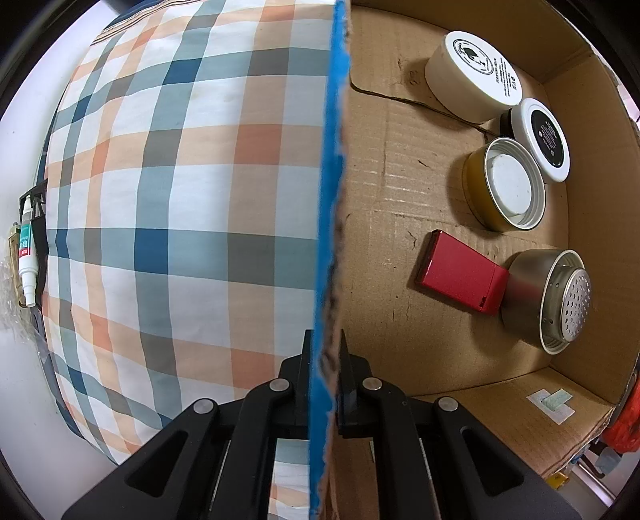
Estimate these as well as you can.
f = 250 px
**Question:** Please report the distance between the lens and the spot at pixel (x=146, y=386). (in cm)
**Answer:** 14.6 cm

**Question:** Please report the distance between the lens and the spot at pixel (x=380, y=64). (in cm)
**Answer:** 12.3 cm

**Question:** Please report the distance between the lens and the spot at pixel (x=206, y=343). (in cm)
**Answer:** 14.5 cm

